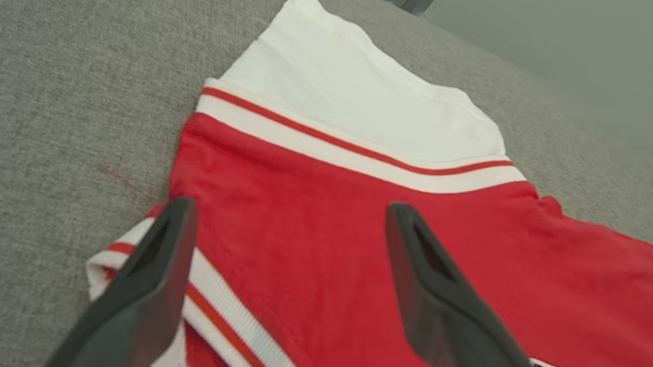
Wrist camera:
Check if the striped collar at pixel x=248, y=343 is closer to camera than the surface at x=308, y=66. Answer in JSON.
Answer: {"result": true}
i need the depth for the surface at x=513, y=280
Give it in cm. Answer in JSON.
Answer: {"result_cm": 21.4}
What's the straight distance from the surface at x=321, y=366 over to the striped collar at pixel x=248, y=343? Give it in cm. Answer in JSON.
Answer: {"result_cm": 2.4}
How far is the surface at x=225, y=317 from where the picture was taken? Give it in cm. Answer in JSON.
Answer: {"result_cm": 13.3}
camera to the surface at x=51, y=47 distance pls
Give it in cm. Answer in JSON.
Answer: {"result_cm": 15.3}
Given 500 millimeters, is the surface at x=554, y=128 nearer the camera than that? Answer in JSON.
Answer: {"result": true}
